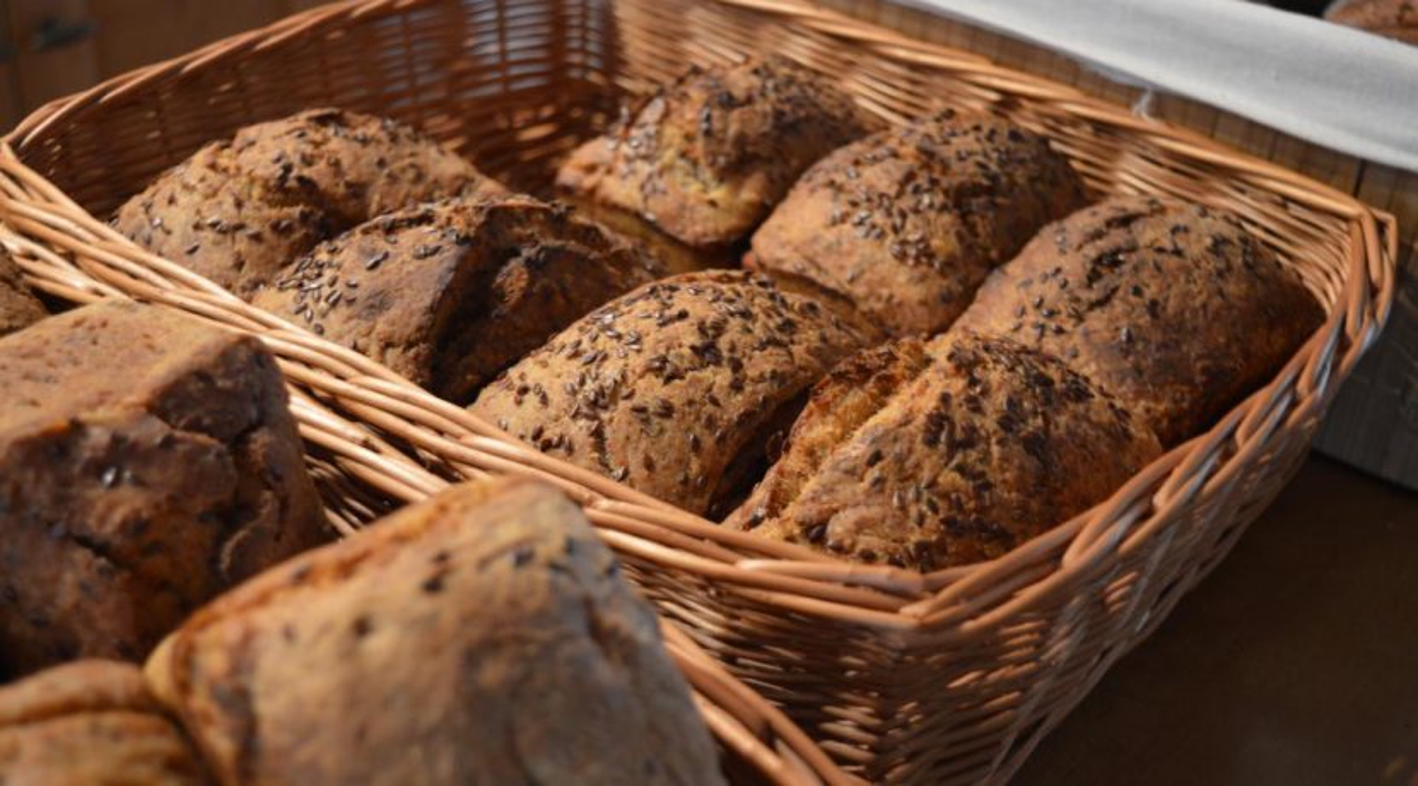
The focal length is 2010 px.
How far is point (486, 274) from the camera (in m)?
0.623
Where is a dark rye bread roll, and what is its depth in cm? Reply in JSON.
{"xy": [945, 453], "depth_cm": 53.1}
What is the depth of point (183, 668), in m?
0.370
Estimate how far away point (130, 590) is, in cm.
42.8
